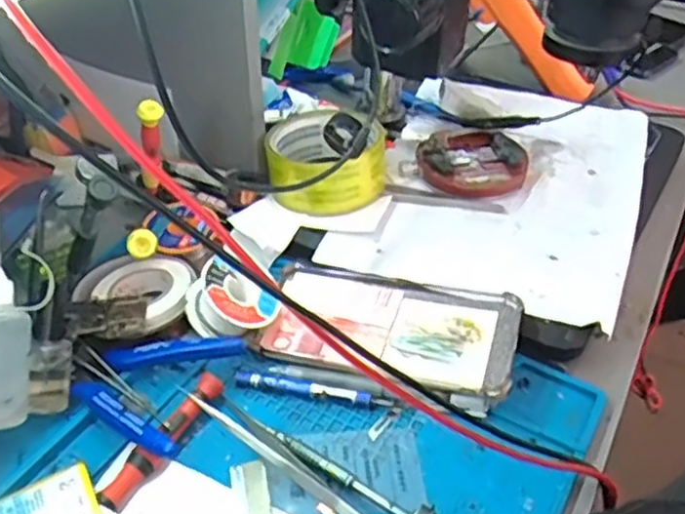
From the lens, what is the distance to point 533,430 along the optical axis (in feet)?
1.390

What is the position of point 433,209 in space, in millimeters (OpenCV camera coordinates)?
(69, -36, 549)

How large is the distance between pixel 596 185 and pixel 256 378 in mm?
313

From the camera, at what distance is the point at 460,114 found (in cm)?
61.9

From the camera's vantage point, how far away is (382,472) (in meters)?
0.403

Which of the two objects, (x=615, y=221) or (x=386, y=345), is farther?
(x=615, y=221)

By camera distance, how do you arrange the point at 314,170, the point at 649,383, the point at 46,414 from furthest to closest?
the point at 649,383 > the point at 314,170 > the point at 46,414

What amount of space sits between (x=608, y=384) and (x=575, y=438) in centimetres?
4.9

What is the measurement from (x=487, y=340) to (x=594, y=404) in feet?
0.241

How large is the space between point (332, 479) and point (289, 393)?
66 millimetres

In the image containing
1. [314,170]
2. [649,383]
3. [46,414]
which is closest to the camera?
[46,414]

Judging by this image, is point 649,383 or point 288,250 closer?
point 288,250

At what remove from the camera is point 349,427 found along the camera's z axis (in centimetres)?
42.5

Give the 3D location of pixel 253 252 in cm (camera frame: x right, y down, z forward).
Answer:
(-6.4, -0.4, 51.6)

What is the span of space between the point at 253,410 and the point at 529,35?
439 mm

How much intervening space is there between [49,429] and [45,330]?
0.058 m

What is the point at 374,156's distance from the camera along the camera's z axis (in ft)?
1.745

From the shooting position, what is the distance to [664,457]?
1.441m

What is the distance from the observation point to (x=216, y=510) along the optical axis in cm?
38.1

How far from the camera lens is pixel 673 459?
143.2 cm

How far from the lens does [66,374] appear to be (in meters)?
0.426

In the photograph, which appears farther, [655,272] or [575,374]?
[655,272]

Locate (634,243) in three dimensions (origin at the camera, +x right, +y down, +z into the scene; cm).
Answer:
(21.3, -1.0, 52.9)
